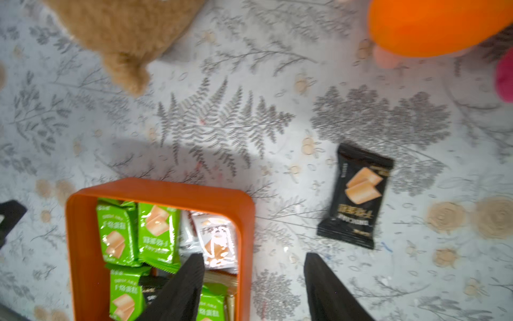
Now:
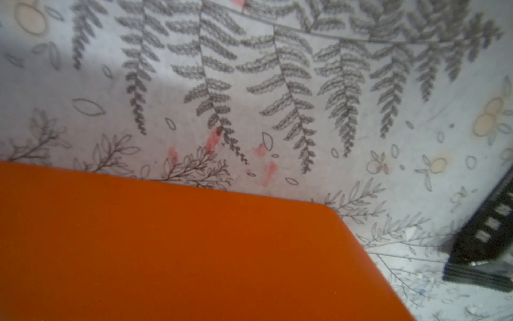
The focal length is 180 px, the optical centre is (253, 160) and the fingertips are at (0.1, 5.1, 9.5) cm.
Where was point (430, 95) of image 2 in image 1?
[275, 140]
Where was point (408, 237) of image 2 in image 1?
[298, 211]
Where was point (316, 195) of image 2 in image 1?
[241, 187]
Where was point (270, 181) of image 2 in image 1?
[221, 180]
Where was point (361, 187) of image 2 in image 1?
[260, 182]
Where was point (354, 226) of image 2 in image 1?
[264, 203]
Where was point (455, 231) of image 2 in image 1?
[326, 208]
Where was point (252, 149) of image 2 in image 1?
[212, 168]
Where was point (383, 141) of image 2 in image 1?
[263, 160]
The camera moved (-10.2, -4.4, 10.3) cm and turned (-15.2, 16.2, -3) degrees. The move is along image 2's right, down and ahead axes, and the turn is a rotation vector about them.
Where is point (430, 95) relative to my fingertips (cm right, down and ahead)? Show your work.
In image 1: (275, 140)
Lens distortion: small
Corrected for the turn = (275, 140) rotated by (15.2, -16.2, 3) degrees = (226, 88)
Disparity in x = 226 − 430 = -204 px
Pixels from centre = 226 − 253 = -27 px
Depth = (focal length × move right − pixels from centre × move ahead) ÷ disparity = (180 × (-10.2) − (-27) × 10.3) ÷ (-204) = (-1836 − (-278.1)) ÷ (-204) = -1557.9 ÷ (-204) = 7.6 cm
Right of the camera ≈ 7.5 cm
Down from the camera ≈ -2.6 cm
From the fingertips = (right, down, depth) − fingertips = (7.5, -2.6, 7.6) − (0.1, 5.1, 9.5) = (7.4, -7.7, -1.9) cm
Would closing now pinch that exact spot? no
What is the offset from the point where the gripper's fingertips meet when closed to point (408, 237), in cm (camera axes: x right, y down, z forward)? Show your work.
In image 1: (298, 211)
Lens distortion: small
Corrected for the turn = (298, 211) rotated by (15.2, -16.2, 3) degrees = (244, 162)
Disparity in x = 244 − 408 = -164 px
Pixels from centre = 244 − 253 = -9 px
Depth = (focal length × move right − pixels from centre × move ahead) ÷ disparity = (180 × (-10.2) − (-9) × 10.3) ÷ (-164) = (-1836 − (-92.7)) ÷ (-164) = -1743.3 ÷ (-164) = 10.6 cm
Right of the camera ≈ 9.1 cm
Down from the camera ≈ 4.3 cm
From the fingertips = (right, down, depth) − fingertips = (9.1, 4.3, 10.6) − (0.1, 5.1, 9.5) = (9.0, -0.8, 1.1) cm
Would closing now pinch that exact spot? no
